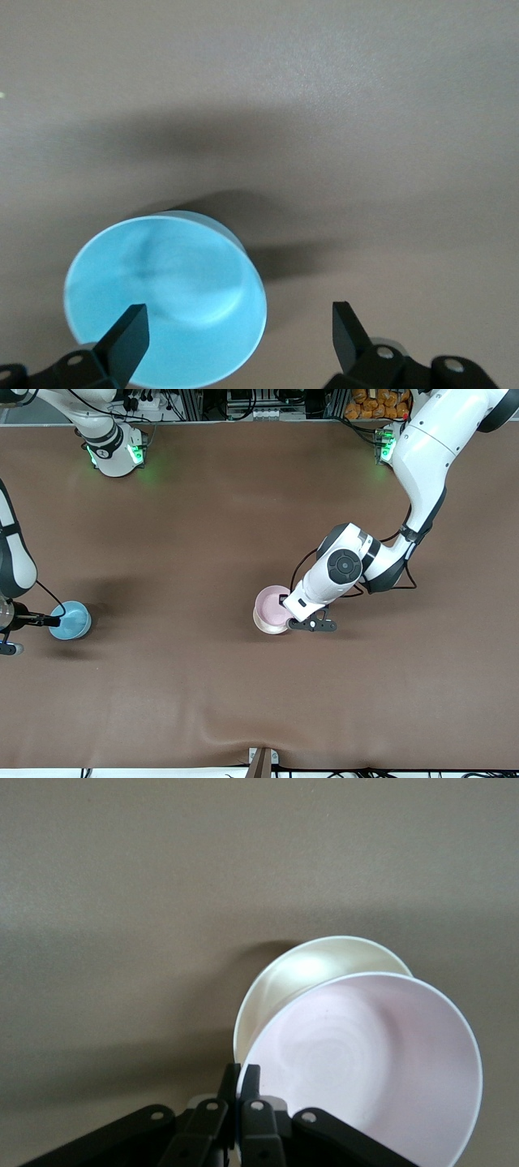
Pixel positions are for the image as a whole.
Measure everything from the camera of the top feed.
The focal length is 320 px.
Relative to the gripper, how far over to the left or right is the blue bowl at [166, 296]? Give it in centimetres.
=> Maybe 6.0 cm left.
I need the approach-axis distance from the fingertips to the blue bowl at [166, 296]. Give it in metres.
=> Close to 0.069 m.
